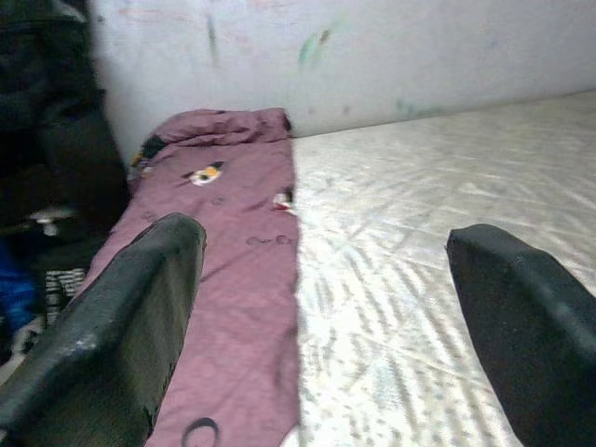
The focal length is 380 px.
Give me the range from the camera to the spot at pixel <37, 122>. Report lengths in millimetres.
approximately 877 millimetres
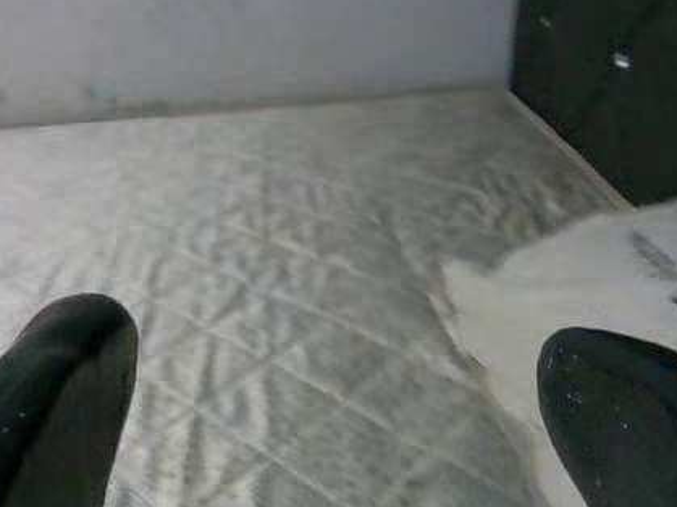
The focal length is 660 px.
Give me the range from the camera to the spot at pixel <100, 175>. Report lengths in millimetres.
approximately 1114 millimetres
